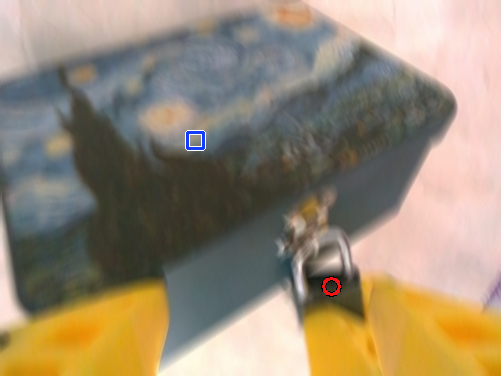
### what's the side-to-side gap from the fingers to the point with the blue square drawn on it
Left by 1.1 in

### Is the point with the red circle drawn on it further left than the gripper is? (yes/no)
No

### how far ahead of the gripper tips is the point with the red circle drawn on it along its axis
About 1.6 in

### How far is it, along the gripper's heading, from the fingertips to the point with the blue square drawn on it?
About 2.1 in

